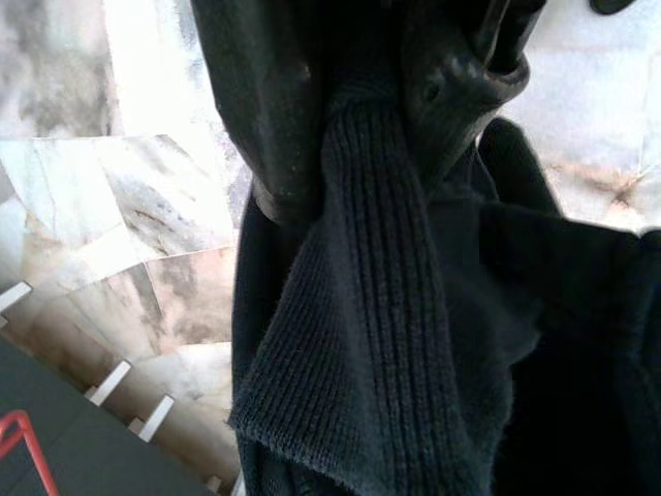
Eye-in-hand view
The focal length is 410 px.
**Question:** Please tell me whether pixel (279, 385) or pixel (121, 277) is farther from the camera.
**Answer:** Pixel (121, 277).

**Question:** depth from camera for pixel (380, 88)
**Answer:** 6.0cm.

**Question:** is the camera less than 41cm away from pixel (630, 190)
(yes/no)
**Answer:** No.

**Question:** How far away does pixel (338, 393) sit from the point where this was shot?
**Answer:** 6.6cm.

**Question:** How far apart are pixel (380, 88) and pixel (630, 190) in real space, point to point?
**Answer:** 85.8cm.

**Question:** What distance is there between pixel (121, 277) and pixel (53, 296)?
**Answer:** 24.4cm.

